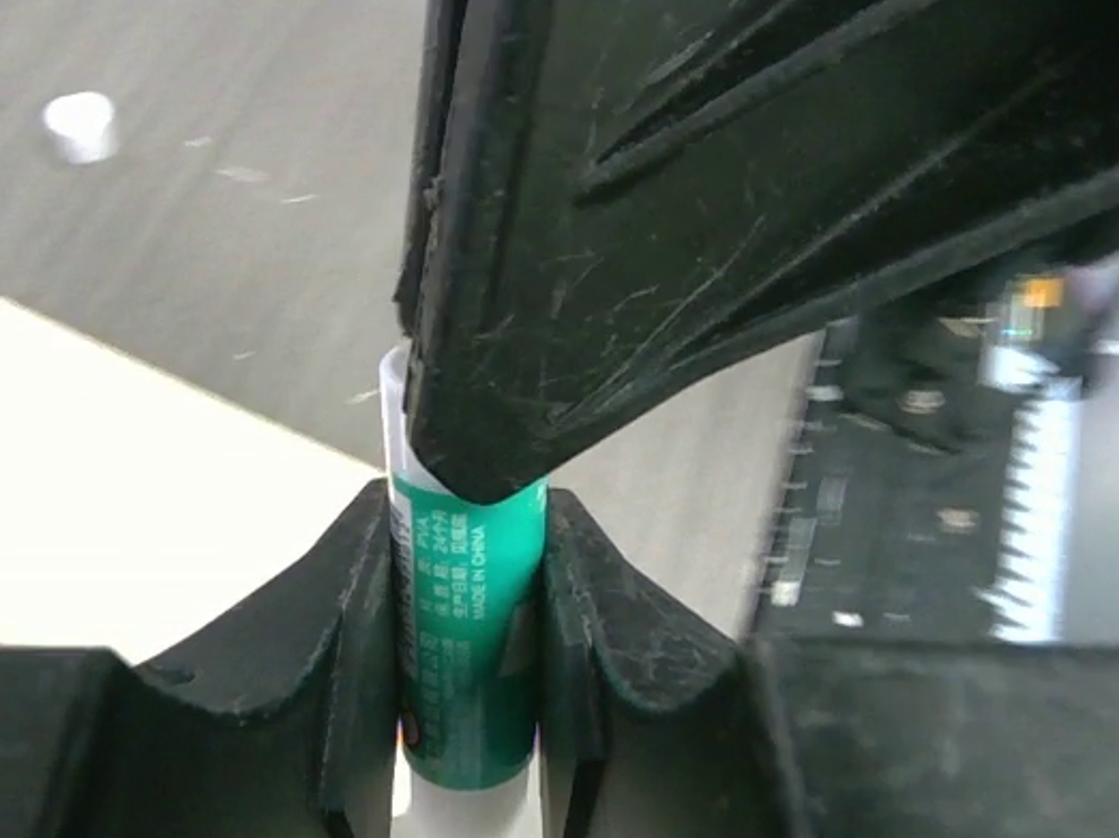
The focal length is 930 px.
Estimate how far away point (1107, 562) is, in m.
0.417
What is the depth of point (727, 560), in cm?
38.0
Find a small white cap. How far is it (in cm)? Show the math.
Position in the image: (80, 114)
Edge pixels: (77, 93), (83, 163)
Span in pixels = √((83 - 77)² + (163 - 93)²) = 70 px
True span ≈ 2.8 cm
Distance from the camera = focal length × true span / span in pixels = 930 × 2.8 / 70 = 37.2 cm
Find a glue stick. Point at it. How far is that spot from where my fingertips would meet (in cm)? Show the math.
Where the fingertips would meet: pixel (464, 501), depth ≈ 14.9 cm
Glue stick: pixel (464, 545), depth ≈ 10.1 cm
Forward = object depth - fingertip depth = 10.1 - 14.9 = -4.8 cm
Right of the fingertips ≈ 0.1 cm
Down from the fingertips ≈ -0.1 cm
Straight-line distance = √(forward² + right² + down²) = √((-4.8)² + 0.1² + (-0.1)²) = 4.8 cm
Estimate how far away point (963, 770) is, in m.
0.032
